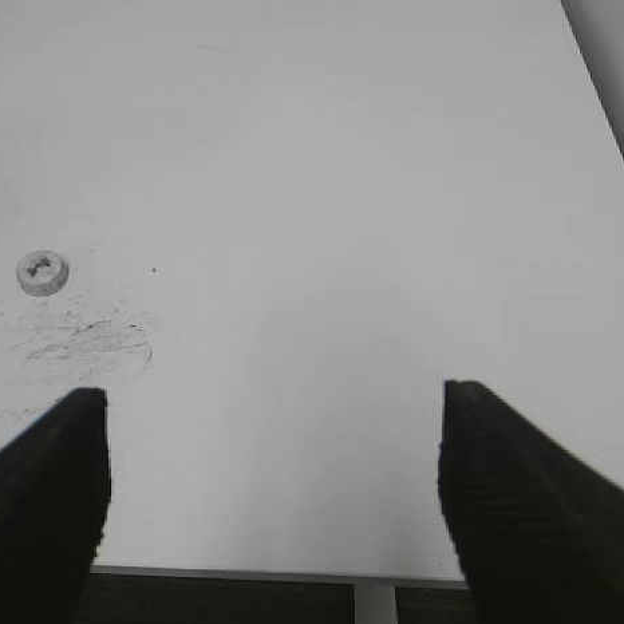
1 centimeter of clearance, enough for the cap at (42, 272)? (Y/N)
N
